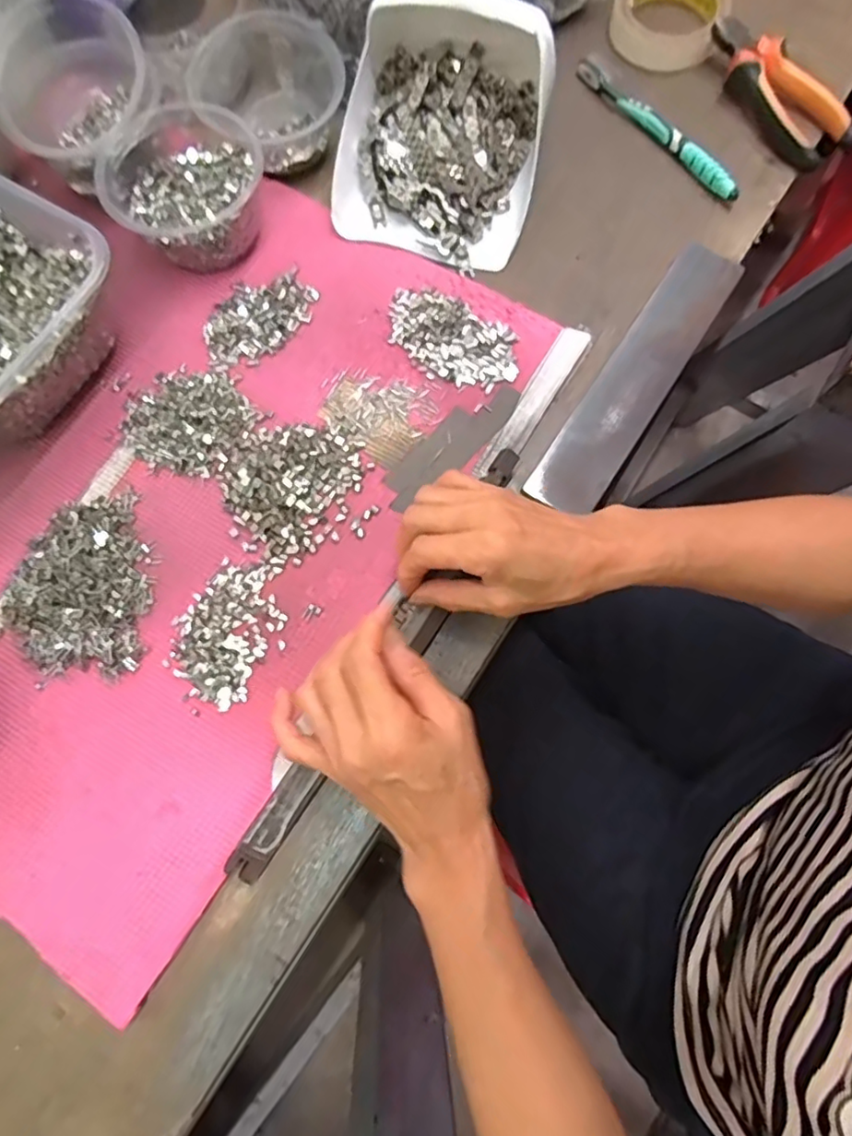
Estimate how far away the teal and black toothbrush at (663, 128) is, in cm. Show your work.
Edges: (581, 61), (737, 199)
Actual size parallel to the image plane ≈ 17.3 cm
Size in the image = √((737 − 581)² + (199 − 61)²) = 208 px
Focal length ≈ 600 px
Depth = focal length × actual size ÷ size in the image = 600 × 17.3 ÷ 208 = 49.9 cm
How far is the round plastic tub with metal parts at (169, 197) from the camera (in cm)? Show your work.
Edges: (93, 176), (262, 176)
Actual size parallel to the image plane ≈ 12.8 cm
Size in the image = 262 − 93 = 169 px
Depth = focal length × actual size ÷ size in the image = 600 × 12.8 ÷ 169 = 45.4 cm
